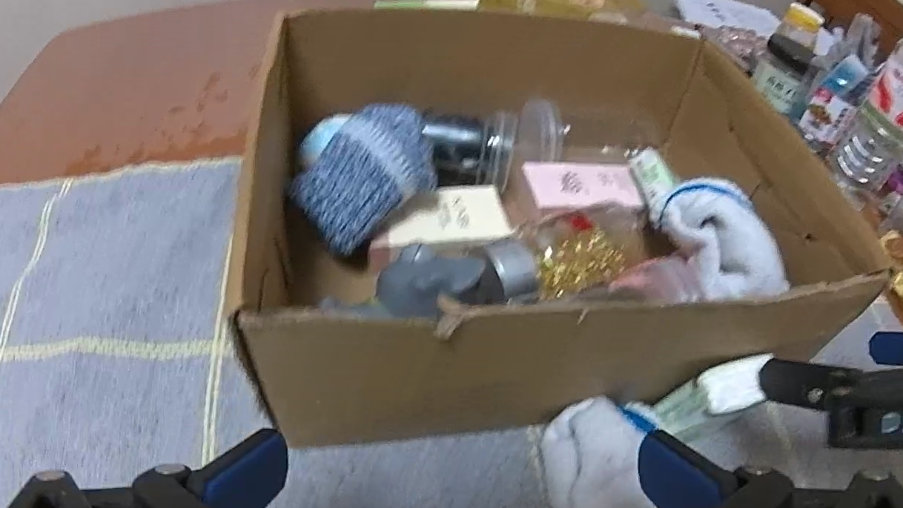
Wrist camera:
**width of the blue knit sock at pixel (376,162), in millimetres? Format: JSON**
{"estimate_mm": 69}

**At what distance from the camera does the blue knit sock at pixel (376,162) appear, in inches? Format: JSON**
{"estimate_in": 10}

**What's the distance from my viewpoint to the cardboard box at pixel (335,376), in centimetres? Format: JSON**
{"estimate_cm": 18}

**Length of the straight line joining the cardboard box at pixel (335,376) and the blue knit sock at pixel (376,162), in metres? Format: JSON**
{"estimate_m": 0.12}

